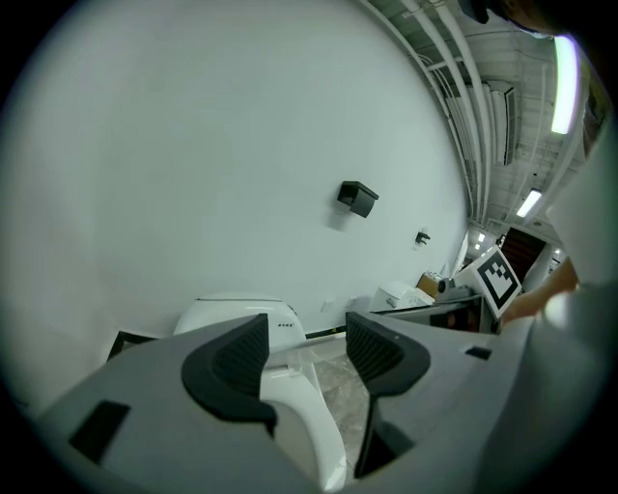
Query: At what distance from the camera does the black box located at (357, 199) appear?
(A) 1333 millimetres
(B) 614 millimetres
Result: (B)
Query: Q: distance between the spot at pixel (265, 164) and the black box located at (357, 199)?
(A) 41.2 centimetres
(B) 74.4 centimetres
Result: (A)
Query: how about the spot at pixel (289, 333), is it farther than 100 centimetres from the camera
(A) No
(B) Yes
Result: (A)
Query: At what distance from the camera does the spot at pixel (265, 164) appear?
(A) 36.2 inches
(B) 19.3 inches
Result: (B)
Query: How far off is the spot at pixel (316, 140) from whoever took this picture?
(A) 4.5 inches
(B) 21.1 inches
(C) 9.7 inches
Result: (B)
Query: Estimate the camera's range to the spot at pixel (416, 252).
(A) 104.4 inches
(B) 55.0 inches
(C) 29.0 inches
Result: (B)
